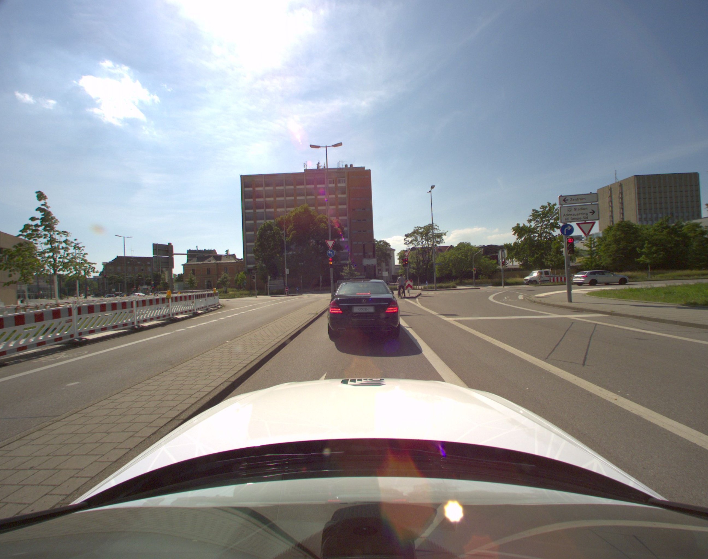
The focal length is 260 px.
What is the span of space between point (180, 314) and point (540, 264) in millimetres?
55743

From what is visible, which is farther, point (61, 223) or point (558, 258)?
point (558, 258)

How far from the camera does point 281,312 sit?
42.0 feet

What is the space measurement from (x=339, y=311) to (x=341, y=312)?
0.09 m

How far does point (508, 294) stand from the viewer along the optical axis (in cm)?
2000

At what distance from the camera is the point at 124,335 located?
897cm

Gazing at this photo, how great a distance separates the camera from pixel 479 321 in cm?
909

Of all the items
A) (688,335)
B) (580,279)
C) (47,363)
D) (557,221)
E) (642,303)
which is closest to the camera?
(47,363)

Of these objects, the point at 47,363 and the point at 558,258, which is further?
the point at 558,258

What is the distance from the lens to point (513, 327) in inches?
307

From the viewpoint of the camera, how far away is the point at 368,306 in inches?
242

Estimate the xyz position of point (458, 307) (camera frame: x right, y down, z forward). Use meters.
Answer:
(5.11, 1.48, 13.57)

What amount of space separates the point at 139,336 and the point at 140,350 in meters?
2.64

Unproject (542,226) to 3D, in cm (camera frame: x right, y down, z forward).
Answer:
(3744, -1038, 5418)

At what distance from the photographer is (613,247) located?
53530 mm

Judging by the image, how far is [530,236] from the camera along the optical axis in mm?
53637

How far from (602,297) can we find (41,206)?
26443mm

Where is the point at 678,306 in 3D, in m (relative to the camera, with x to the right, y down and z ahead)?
(11.76, 1.05, 9.74)

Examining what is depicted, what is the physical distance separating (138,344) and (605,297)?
19.5m

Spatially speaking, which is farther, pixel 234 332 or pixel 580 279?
pixel 580 279

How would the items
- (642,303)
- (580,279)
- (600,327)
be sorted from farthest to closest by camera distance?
(580,279)
(642,303)
(600,327)

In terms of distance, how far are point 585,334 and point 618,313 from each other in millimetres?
4637

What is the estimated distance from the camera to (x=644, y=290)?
14.4 metres
